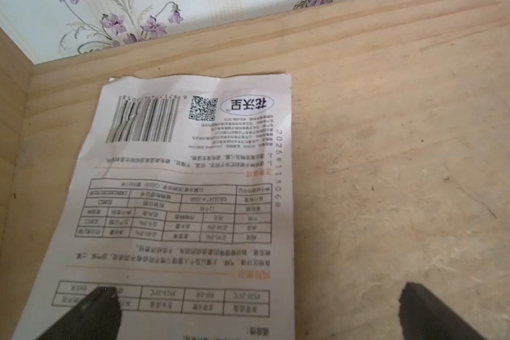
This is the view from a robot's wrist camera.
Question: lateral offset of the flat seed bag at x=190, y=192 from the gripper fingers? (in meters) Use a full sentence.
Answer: Measured sideways from the fingers, the position of the flat seed bag at x=190, y=192 is 0.034 meters left.

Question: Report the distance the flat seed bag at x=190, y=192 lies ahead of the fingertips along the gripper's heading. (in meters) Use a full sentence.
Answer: The axial distance from the jaws to the flat seed bag at x=190, y=192 is 0.053 meters.

